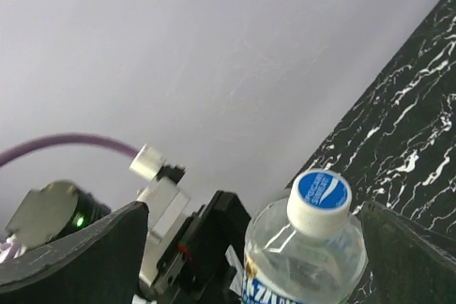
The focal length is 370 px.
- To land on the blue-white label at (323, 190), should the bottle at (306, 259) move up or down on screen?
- Up
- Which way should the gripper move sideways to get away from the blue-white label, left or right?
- Left
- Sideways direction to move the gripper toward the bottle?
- Right
